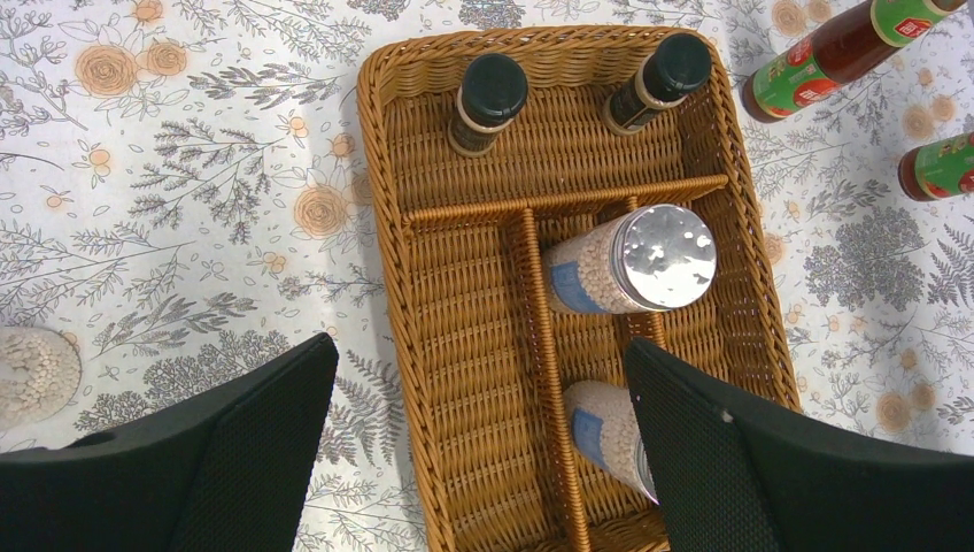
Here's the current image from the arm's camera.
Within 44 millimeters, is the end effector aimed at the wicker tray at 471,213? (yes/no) no
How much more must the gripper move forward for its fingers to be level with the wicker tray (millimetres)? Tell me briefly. Approximately 174 millimeters.
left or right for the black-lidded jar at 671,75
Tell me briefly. Right, I think.
